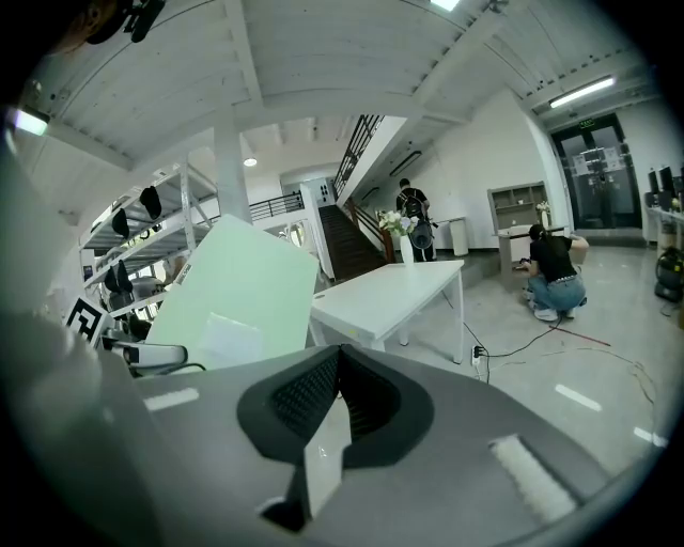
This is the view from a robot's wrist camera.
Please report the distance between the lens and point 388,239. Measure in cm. 352.2 centimeters
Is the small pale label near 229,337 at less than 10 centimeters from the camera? no
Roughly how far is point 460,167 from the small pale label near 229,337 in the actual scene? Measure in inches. 151.3 inches
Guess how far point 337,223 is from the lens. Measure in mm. 5399 millimeters
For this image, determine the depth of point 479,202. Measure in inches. 91.4 inches
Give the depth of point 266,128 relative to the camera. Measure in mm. 4911 millimeters
